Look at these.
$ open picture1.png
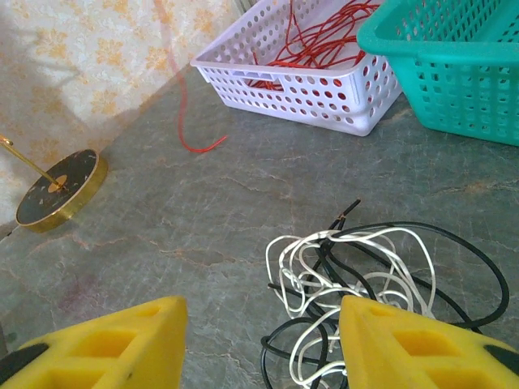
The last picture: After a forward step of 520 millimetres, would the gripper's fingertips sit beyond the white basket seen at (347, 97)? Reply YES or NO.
YES.
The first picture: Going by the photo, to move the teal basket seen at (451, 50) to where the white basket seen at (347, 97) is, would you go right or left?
Left.
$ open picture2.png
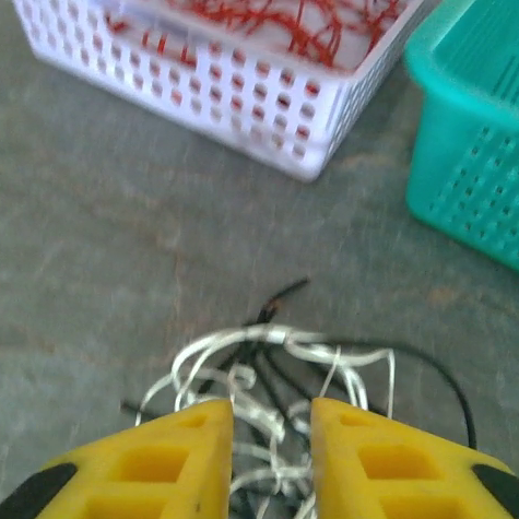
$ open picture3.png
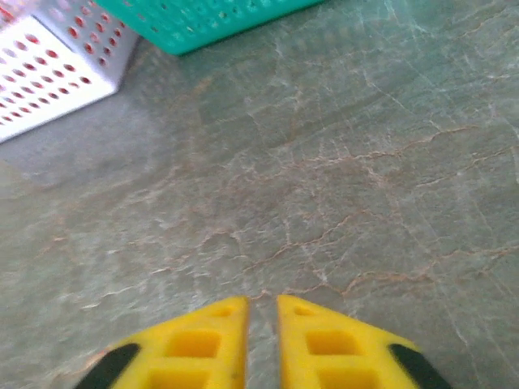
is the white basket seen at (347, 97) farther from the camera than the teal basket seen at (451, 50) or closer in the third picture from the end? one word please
Farther.
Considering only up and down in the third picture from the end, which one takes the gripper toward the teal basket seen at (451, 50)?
Up.
